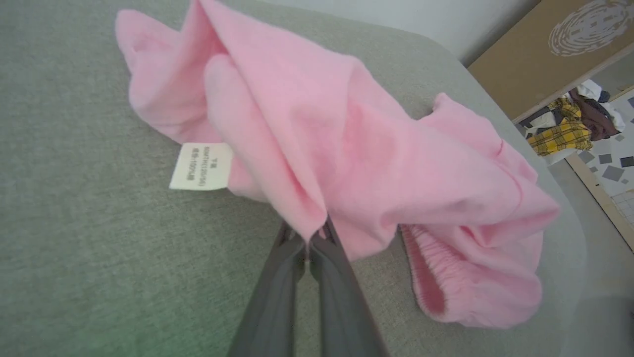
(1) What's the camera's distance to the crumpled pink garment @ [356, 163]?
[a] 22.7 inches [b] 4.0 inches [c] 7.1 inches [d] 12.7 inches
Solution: b
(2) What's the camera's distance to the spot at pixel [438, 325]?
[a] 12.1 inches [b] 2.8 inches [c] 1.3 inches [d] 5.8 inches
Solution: d
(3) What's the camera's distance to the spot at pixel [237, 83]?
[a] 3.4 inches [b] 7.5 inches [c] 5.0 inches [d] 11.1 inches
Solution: a
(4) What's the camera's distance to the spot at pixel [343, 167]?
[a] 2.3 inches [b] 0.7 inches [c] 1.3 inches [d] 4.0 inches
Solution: d
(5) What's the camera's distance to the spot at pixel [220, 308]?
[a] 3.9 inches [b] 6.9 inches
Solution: a
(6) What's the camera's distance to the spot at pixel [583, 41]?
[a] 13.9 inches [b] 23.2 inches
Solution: b
